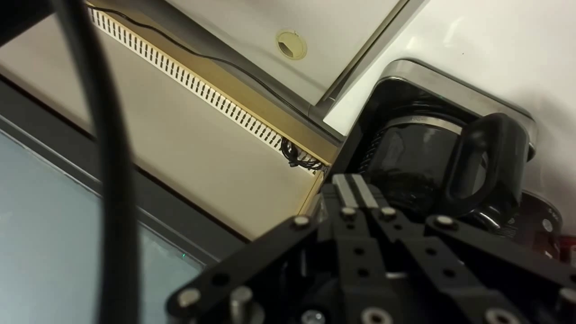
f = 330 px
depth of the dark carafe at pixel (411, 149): 15.0 inches
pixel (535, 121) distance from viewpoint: 15.9 inches
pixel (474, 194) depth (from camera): 11.9 inches
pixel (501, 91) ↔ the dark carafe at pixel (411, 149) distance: 6.0 inches
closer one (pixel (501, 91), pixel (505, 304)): pixel (505, 304)
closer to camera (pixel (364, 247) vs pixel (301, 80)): pixel (364, 247)
